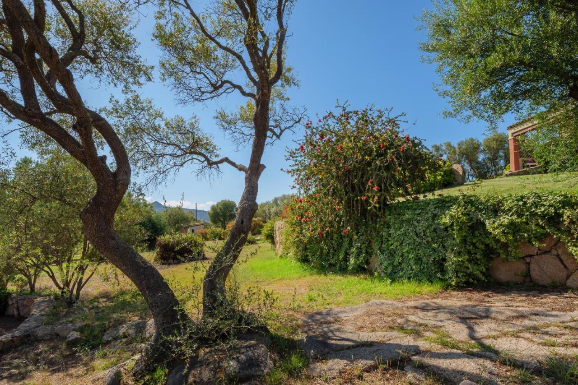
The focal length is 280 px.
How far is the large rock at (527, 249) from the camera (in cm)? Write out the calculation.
Endpoints: (518, 248), (538, 248)
True size ~ 37.1 cm
Apparent size = 538 - 518 = 20 px
Distance from the camera = focal length * true size / apparent size = 280 * 37.1 / 20 = 519.4 cm
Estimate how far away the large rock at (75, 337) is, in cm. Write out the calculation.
Endpoints: (66, 337), (84, 337)
True size ~ 33.4 cm
Apparent size = 84 - 66 = 18 px
Distance from the camera = focal length * true size / apparent size = 280 * 33.4 / 18 = 519.6 cm
